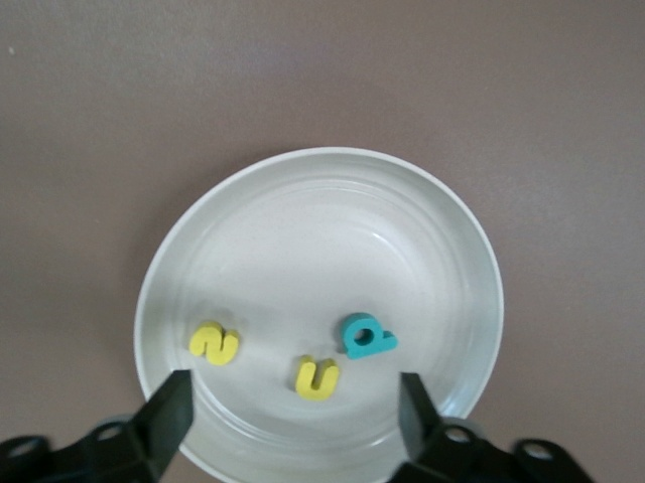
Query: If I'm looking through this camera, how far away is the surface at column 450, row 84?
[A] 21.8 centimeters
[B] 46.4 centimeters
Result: A
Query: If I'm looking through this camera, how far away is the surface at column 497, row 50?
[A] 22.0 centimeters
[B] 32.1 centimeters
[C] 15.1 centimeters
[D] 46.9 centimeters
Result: A
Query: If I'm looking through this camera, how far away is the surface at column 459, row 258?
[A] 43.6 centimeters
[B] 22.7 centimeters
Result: B
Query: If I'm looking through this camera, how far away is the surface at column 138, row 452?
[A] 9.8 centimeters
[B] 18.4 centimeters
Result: A
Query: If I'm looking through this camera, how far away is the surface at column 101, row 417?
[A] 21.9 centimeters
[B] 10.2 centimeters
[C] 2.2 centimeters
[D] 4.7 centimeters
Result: A
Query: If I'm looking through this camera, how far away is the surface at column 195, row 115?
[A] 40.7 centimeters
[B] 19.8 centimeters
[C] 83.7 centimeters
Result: B
